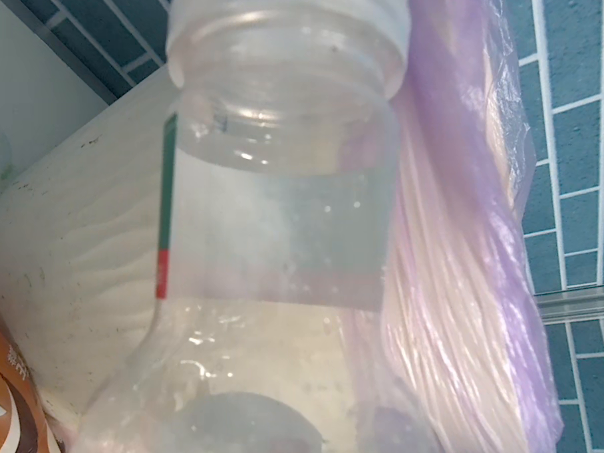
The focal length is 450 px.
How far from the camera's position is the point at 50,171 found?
0.847 feet

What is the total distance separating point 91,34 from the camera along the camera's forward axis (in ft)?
1.352

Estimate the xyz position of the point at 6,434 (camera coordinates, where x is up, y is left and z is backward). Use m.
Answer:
(-0.109, 0.169, -0.224)

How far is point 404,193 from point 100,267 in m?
0.148

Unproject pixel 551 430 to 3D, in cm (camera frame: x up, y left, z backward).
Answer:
(-6.3, -8.1, -14.8)

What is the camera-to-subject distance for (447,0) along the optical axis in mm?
136

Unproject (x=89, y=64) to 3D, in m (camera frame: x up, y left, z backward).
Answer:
(0.141, 0.206, -0.434)

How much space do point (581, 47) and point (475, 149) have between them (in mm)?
343

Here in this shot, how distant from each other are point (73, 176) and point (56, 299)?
0.062 meters

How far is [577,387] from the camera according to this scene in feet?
2.143

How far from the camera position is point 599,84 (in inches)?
16.94

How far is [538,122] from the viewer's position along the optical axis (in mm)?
463

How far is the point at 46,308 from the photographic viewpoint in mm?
232

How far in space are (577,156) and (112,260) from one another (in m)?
0.468

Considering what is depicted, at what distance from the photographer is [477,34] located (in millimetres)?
135

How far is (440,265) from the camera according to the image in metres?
0.131
